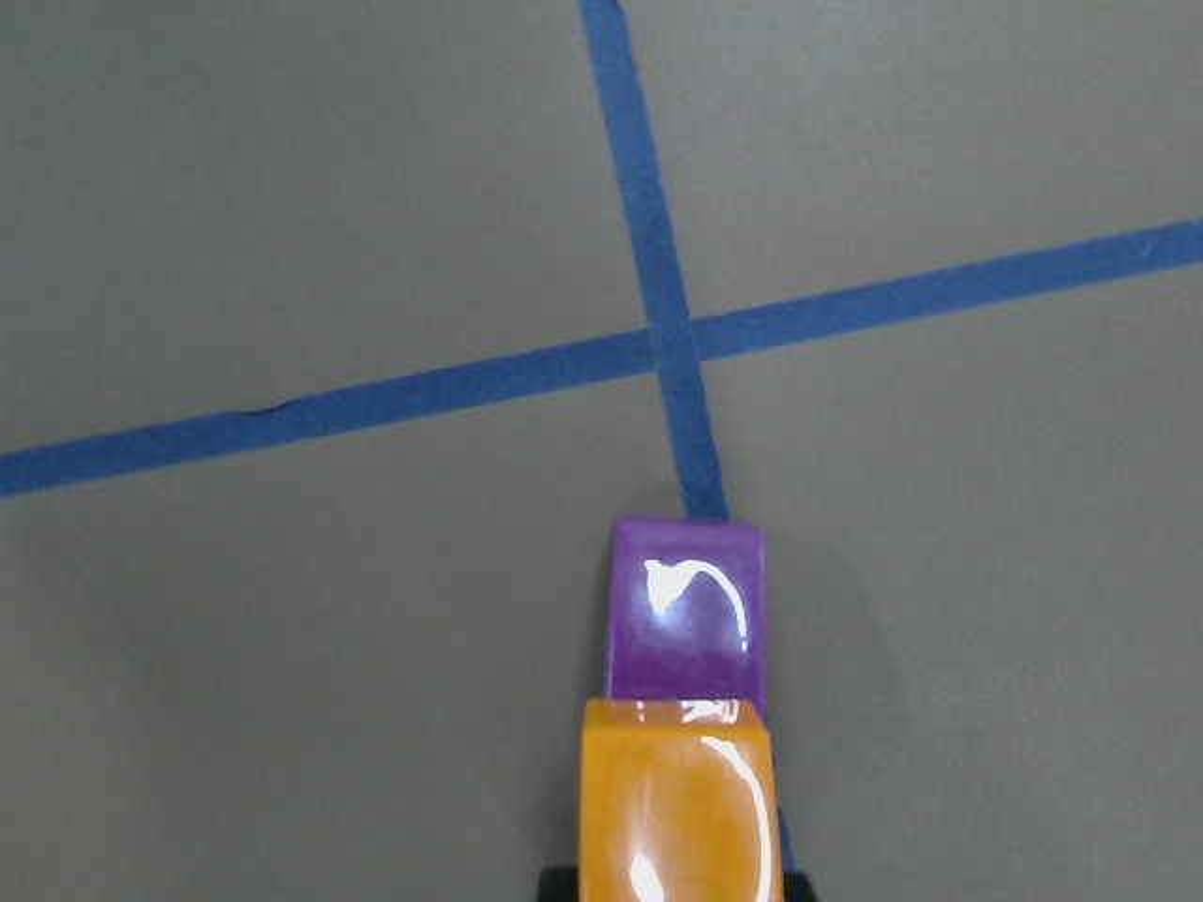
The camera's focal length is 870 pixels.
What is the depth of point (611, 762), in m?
0.15
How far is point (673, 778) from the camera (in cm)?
14.6
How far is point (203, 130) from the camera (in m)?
0.20
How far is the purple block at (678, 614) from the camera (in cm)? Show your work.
True size ≈ 3.2 cm
Opposite edges: (609, 611), (765, 619)
Apparent size = √((765 − 609)² + (619 − 611)²) = 156 px
Distance = focal length × true size ÷ apparent size = 870 × 3.2 ÷ 156 = 17.8 cm
